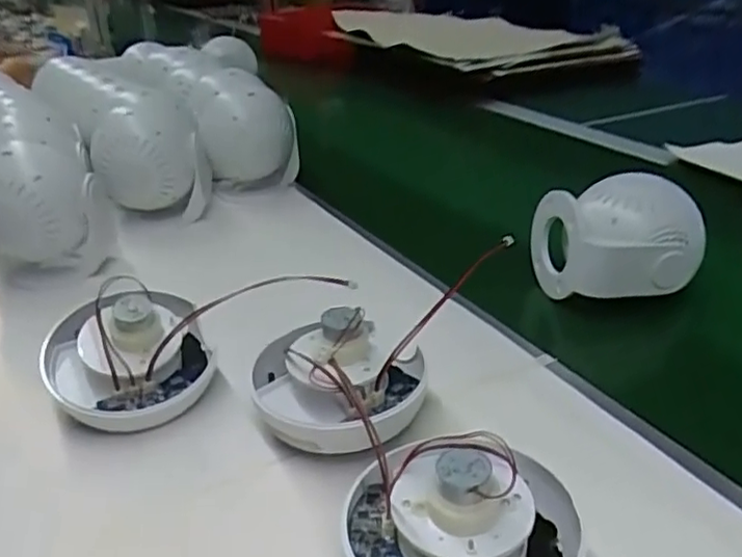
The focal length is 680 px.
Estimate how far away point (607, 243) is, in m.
0.498
